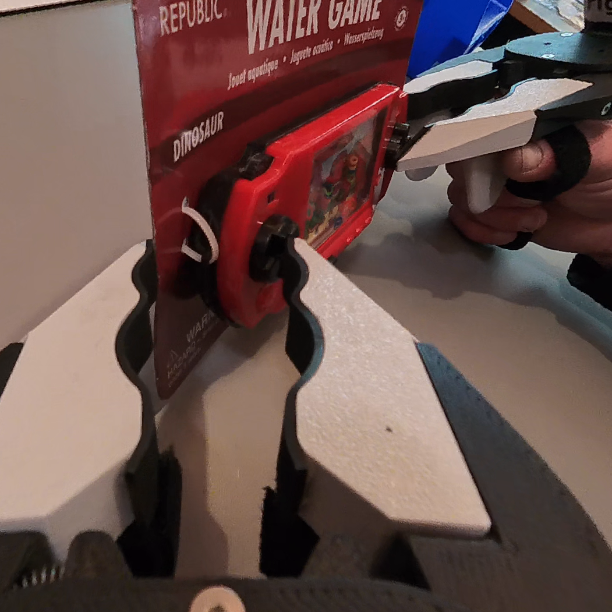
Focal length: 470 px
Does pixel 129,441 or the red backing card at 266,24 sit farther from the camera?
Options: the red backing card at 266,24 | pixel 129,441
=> the red backing card at 266,24
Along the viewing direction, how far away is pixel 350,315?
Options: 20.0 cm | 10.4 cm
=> 10.4 cm
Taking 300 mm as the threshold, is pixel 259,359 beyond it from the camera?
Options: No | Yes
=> No
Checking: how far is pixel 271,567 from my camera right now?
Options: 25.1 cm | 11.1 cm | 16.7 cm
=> 16.7 cm
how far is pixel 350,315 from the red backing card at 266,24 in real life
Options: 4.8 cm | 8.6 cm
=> 8.6 cm
